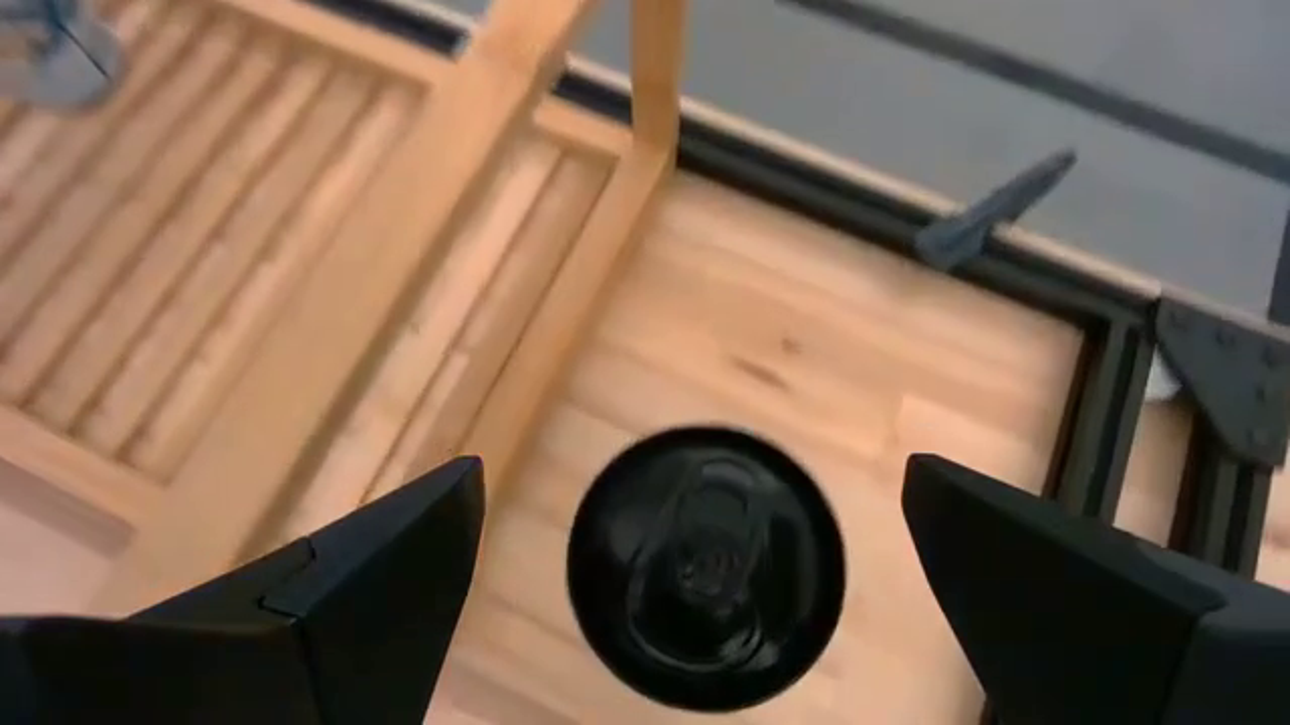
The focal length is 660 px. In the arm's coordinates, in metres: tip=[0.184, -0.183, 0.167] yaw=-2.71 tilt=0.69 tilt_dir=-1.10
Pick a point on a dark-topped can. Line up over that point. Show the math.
Dark-topped can: pixel (704, 568)
Going straight down, the gripper lands at: (694, 501)
Offset right in the image ~ 0.001 m
Offset up in the image ~ -0.014 m
Image right, in the arm's axes = (cos(yaw), sin(yaw)) = (cos(-2.71), sin(-2.71)) = (-0.908, -0.418)
Image up, in the arm's axes = (-sin(yaw), cos(yaw)) = (0.418, -0.908)
Move = offset right * image right + offset up * image up = 0.001 * (-0.908, -0.418) + (-0.014) * (0.418, -0.908) = (-0.007, 0.012) m
Target = tip + move = (0.184, -0.183) + (-0.007, 0.012) = (0.177, -0.171) m
Distance to move = sqrt((-0.007)**2 + 0.012**2) = 0.014 m
Lined up to begin with (within 0.02 m)? 0.014 < 0.02, so yes
